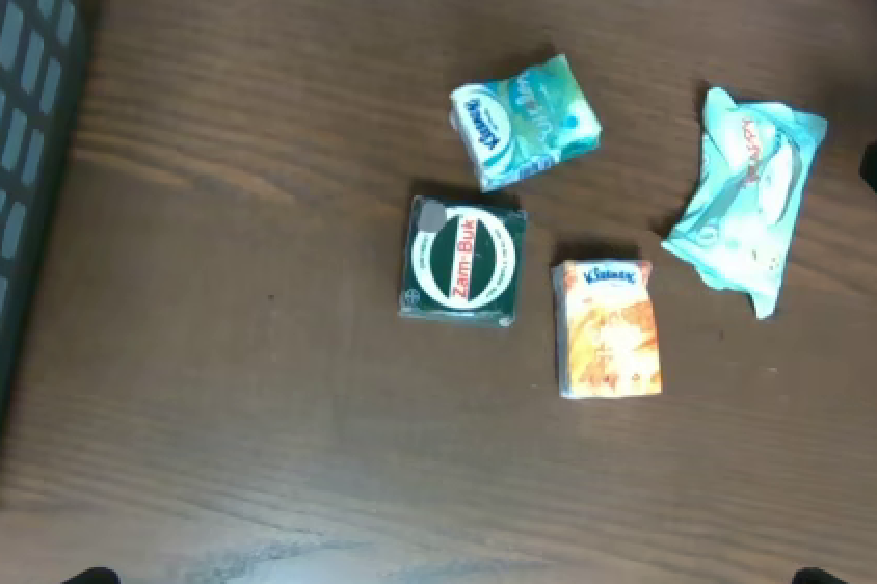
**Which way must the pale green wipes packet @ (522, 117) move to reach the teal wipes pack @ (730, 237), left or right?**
Right.

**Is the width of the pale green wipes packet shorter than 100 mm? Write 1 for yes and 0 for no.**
1

